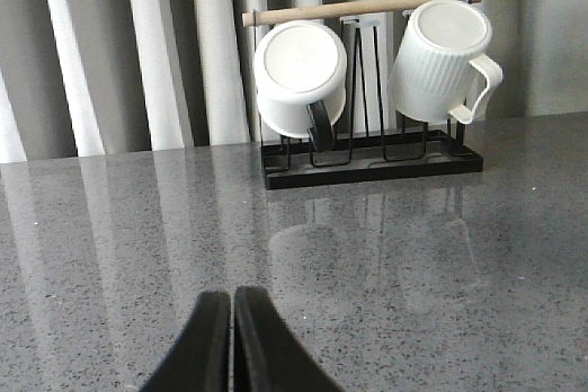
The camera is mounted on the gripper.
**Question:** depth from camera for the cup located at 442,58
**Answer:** about 51.3 cm

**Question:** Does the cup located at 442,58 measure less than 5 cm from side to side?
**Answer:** no

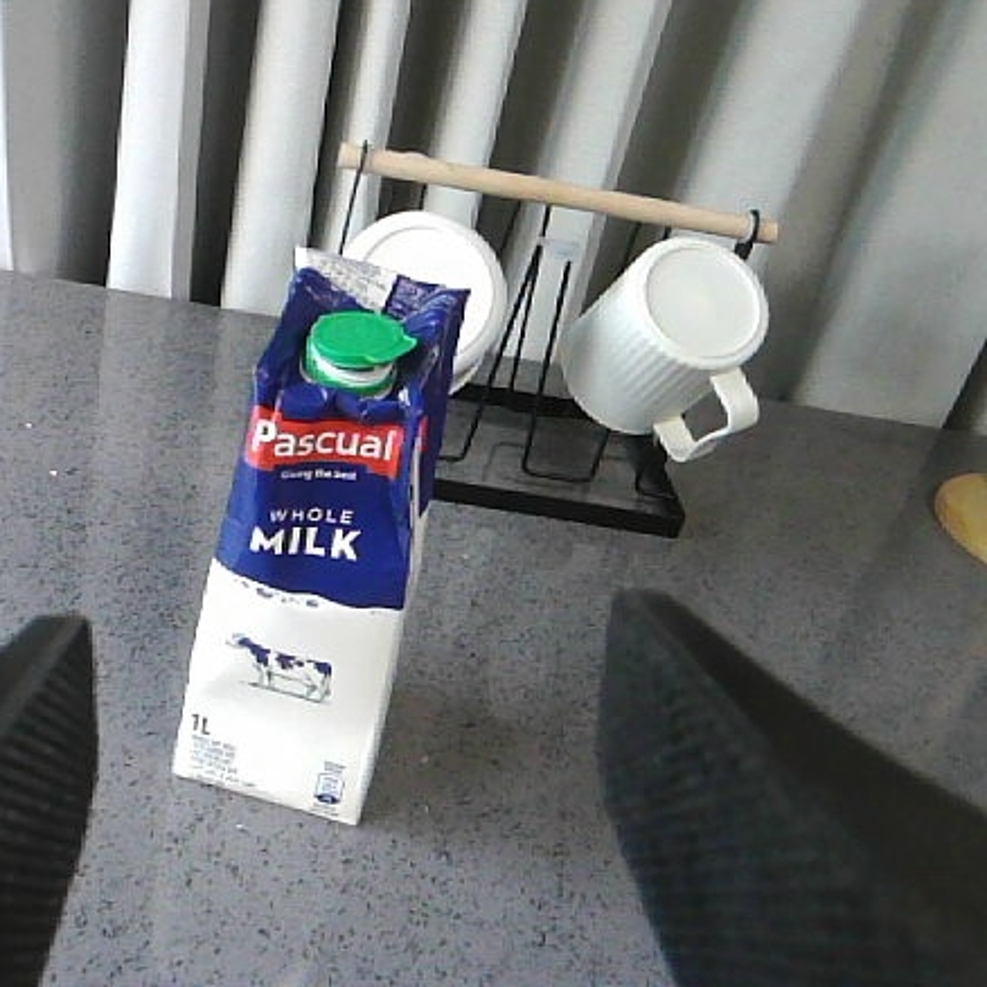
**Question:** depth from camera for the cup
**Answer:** about 56.6 cm

